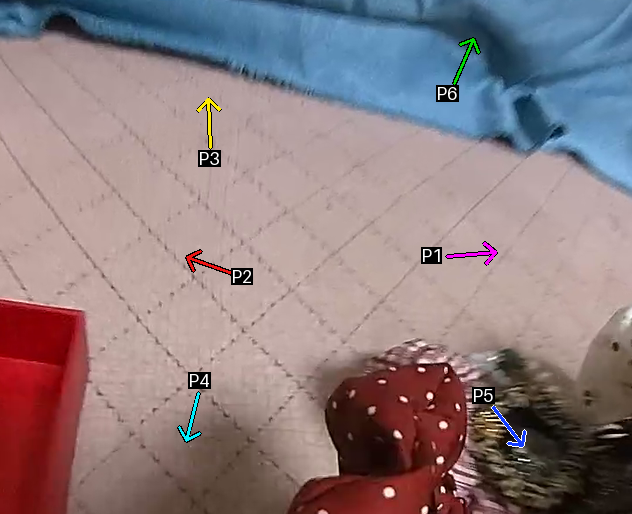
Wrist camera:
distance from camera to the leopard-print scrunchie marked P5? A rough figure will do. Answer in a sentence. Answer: It's about 8 inches away.
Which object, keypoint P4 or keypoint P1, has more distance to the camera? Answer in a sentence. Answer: I think keypoint P1.
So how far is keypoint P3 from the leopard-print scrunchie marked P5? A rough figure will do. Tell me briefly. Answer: ~11 inches
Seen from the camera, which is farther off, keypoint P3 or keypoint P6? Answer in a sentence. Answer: Keypoint P6 is further.
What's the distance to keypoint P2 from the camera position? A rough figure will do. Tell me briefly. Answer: 10 inches.
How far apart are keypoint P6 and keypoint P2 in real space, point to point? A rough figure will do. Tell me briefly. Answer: Around 13 inches.
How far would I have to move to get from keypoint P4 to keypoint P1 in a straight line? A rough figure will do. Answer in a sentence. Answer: I'd say 9 inches.
